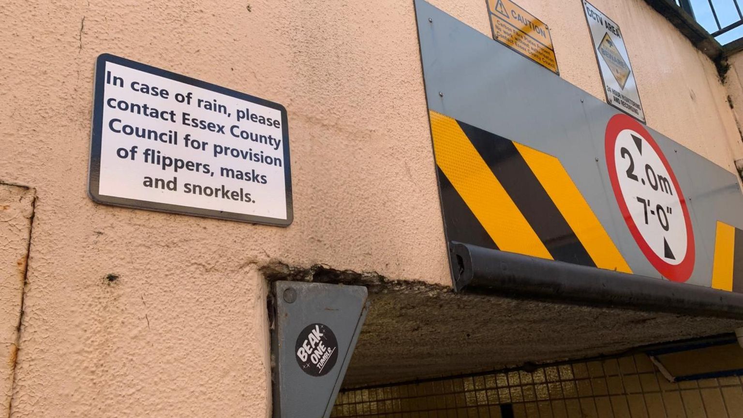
Which one is more in the foreground, the red circle on sign @ (x=642, y=242) or the white sign on wall @ (x=186, y=146)?
a: the red circle on sign
b: the white sign on wall
Answer: b
From where this photo was taken, how far away is the black border sign @ (x=171, y=207)?
a: 1.55 m
b: 4.35 m
c: 2.60 m
d: 7.29 m
Answer: a
Report the longest visible dimension of the red circle on sign @ (x=642, y=242).
a: 0.65 m
b: 0.30 m
c: 0.07 m
d: 0.14 m
Answer: a
how far between the black border sign @ (x=171, y=207) and the white sign on wall @ (x=186, y=146)
a: 0.14 m
b: 0.66 m
c: 1.44 m
d: 0.30 m
Answer: a
